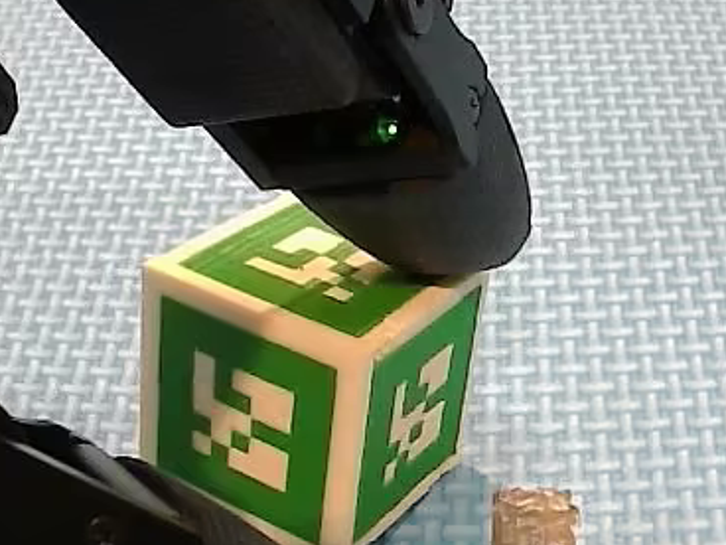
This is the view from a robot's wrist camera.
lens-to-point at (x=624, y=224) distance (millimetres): 220
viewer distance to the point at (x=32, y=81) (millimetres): 262
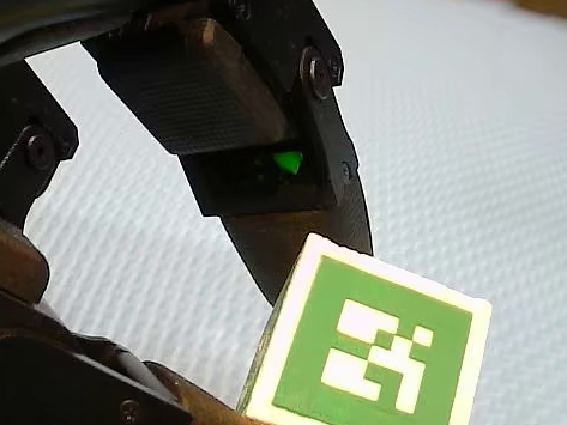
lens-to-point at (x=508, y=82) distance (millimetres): 467
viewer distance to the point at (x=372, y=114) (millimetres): 392
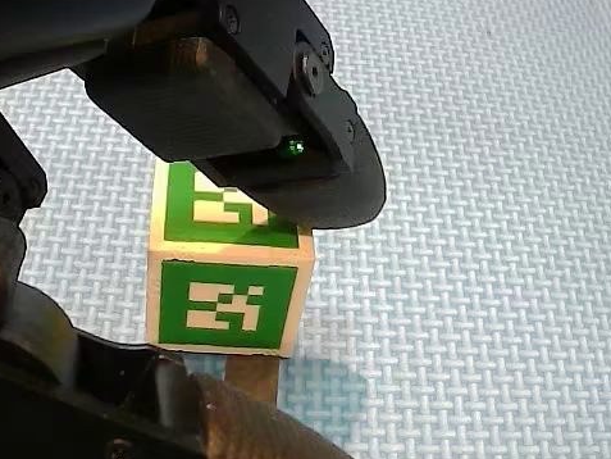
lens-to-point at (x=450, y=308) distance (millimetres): 210
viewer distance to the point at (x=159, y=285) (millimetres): 168
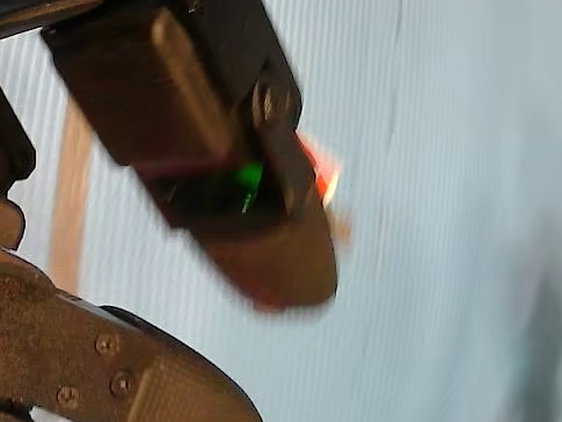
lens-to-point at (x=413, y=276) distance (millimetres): 372
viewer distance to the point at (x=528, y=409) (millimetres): 450
